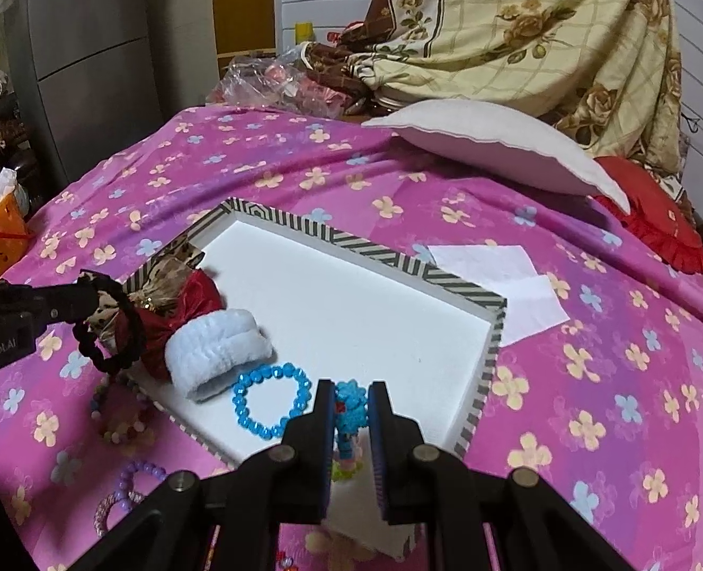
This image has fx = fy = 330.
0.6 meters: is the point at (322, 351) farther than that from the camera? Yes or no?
No
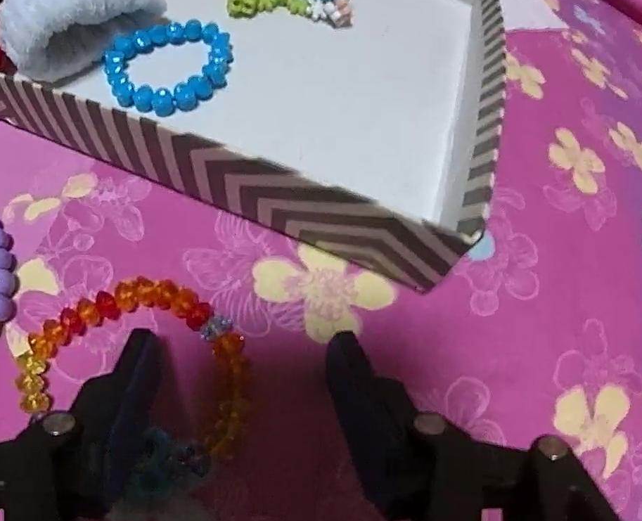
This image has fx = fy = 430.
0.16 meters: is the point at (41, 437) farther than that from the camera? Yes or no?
No
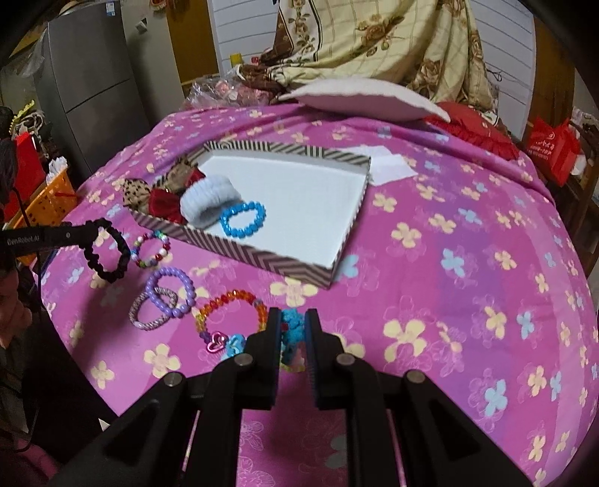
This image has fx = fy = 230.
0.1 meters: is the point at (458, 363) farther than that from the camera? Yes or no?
Yes
